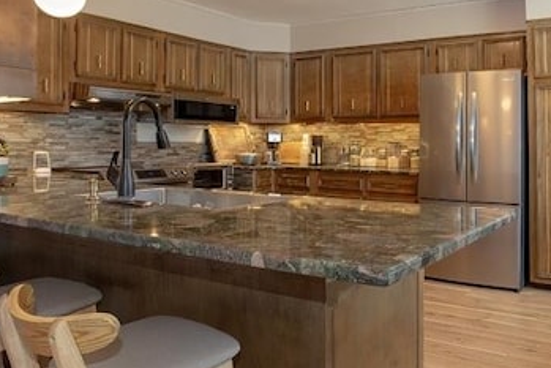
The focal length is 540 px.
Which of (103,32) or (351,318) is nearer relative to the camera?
(351,318)

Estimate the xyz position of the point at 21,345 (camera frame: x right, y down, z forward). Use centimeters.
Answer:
(-54, 35, 127)

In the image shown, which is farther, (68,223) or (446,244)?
(68,223)

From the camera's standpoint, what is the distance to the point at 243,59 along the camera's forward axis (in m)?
5.85

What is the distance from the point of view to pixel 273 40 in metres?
6.06

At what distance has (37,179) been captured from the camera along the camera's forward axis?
3601 millimetres

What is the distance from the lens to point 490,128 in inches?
167

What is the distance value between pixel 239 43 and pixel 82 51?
1.79 m

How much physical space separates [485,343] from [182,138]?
146 inches

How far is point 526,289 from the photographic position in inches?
164

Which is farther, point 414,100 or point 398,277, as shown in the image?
point 414,100

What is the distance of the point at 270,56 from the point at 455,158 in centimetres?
252

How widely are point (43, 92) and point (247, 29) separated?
239 centimetres

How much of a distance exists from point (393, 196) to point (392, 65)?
1.33 meters

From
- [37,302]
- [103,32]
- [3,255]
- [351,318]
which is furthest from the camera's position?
[103,32]

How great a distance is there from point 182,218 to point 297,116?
4390mm

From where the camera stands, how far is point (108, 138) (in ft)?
16.9

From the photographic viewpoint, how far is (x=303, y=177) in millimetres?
5516

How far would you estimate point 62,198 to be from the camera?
7.90 feet

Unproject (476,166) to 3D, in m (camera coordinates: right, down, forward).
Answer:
(1.67, -0.15, 4.30)

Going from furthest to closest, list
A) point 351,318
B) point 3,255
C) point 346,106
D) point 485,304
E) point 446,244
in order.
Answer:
point 346,106
point 485,304
point 3,255
point 351,318
point 446,244

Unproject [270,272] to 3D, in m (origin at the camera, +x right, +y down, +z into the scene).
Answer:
(-0.01, 0.25, 1.51)

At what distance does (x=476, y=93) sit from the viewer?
169 inches
